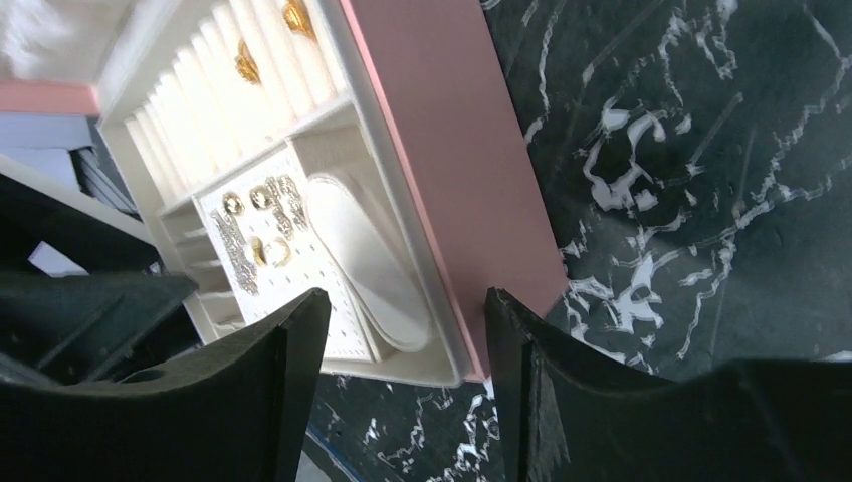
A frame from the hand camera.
How far does the camera sit from the pink box at (x=452, y=151)? No need to be exact.
Answer:
About 15 cm
Check: the pink box at (x=452, y=151) lies to the left of the end effector? (Y/N)
Answer:
N
